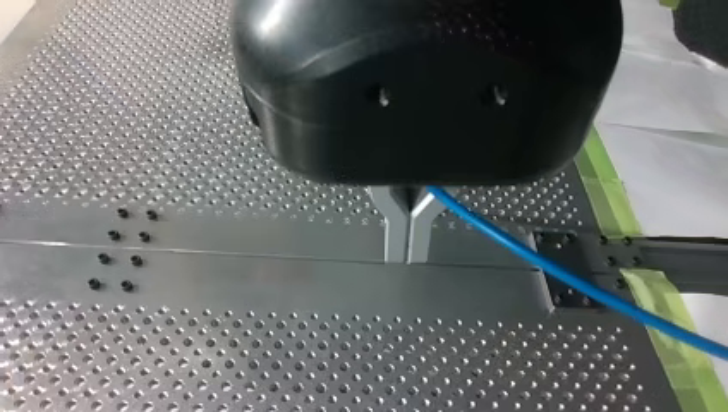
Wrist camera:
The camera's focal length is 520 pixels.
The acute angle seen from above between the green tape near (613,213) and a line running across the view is 89 deg.
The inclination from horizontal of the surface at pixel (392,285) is 0 deg.
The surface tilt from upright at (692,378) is 89 deg.
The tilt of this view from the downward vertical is 43 deg.
